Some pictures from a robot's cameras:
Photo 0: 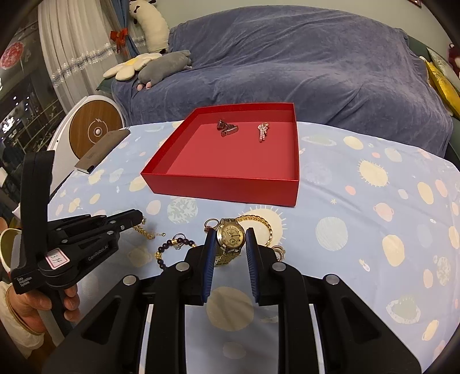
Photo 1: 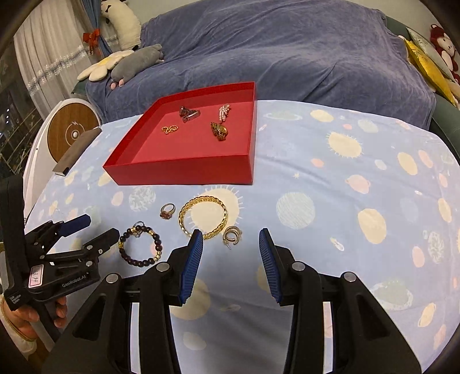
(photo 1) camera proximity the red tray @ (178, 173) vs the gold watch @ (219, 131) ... the red tray
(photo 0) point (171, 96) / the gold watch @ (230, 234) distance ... 1.018 m
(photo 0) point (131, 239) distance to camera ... 0.238 m
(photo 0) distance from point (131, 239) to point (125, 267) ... 0.049 m
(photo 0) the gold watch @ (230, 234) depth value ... 0.118 m
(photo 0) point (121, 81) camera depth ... 0.950 m
